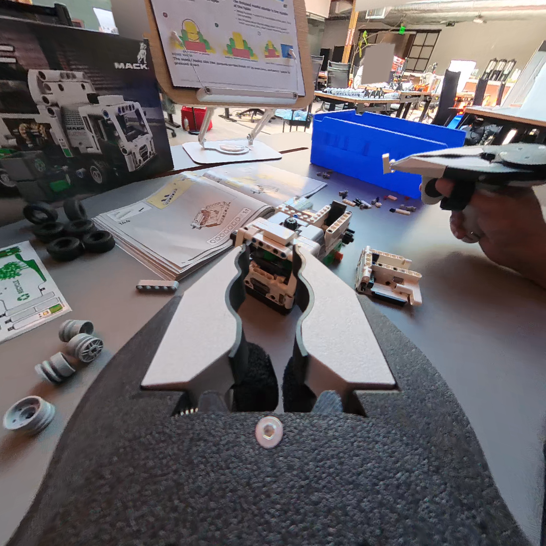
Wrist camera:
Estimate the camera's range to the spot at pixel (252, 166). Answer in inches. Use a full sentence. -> The spot at pixel (252, 166) lies at roughly 20 inches from the camera.
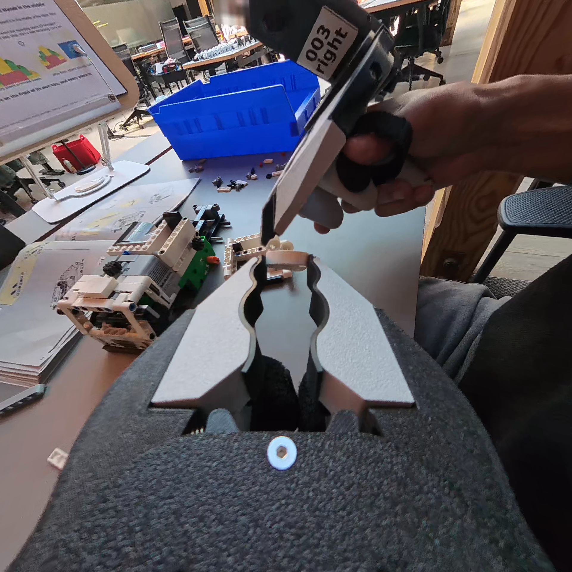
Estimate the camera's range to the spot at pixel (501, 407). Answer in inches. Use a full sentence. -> The spot at pixel (501, 407) lies at roughly 7 inches from the camera.
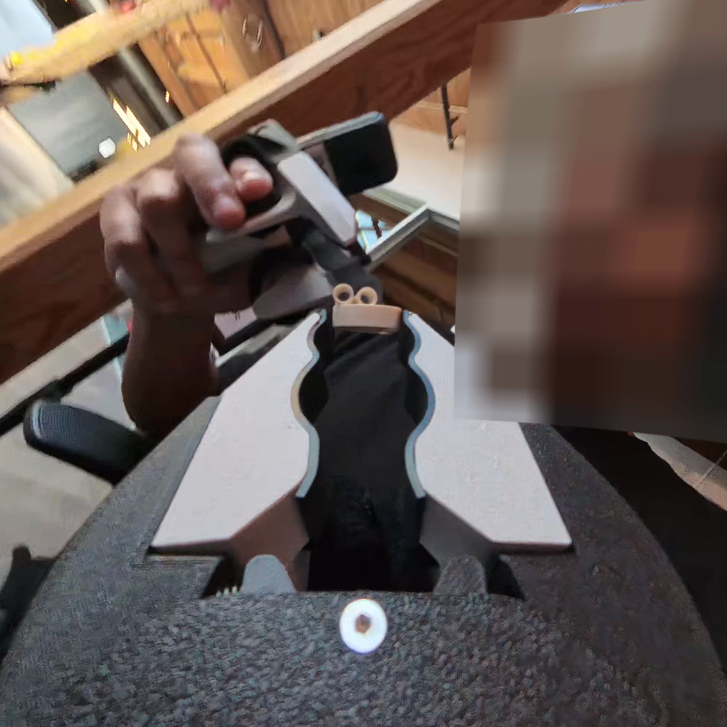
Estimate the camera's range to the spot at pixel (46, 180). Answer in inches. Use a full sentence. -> The spot at pixel (46, 180) lies at roughly 190 inches from the camera.
